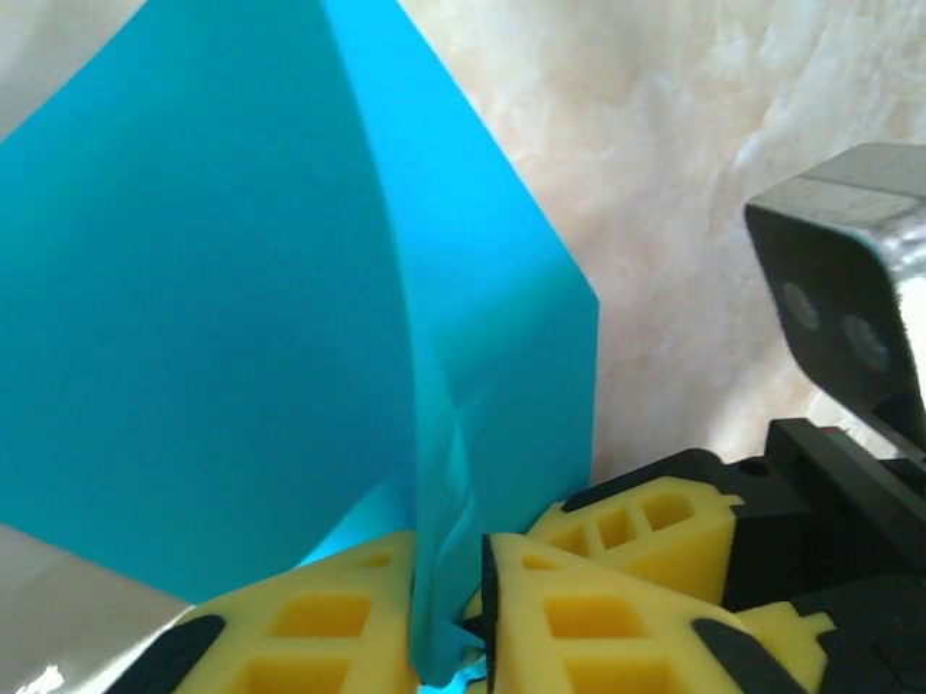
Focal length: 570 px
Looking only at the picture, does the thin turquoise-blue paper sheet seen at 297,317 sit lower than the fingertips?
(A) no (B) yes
A
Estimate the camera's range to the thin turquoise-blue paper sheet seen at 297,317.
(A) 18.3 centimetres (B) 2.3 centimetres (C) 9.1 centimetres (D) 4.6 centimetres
C
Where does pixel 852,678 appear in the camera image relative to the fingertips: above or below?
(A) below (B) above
A
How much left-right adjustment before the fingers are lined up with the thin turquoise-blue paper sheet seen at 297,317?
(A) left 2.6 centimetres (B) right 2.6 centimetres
A
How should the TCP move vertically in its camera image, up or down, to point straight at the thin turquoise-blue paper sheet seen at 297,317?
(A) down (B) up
B
